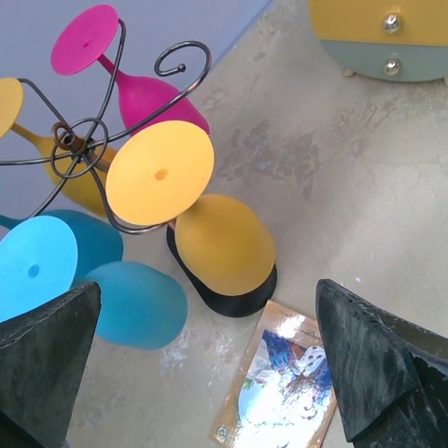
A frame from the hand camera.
From the fingertips, the distance to the brown card comes to 0.379 m.
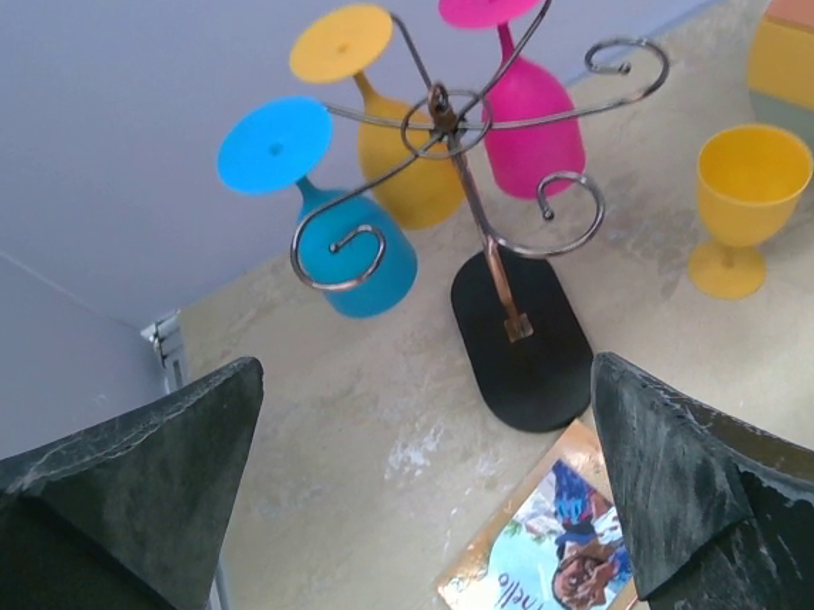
From the fingertips, the distance to the book comes to 0.408 m.
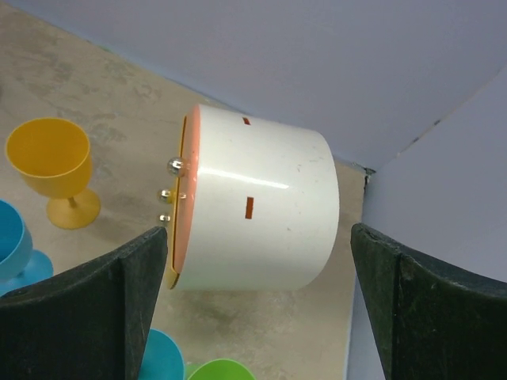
From the fingertips, the distance to the blue cup at (x=162, y=359) comes to 0.268 m.
